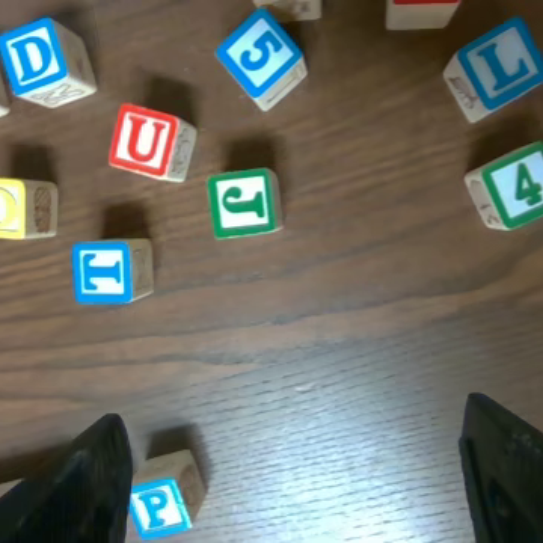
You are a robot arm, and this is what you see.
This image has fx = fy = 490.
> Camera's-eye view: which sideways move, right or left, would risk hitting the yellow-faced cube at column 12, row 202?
left
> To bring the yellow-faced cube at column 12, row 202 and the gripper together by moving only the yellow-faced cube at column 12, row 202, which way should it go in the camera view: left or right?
right
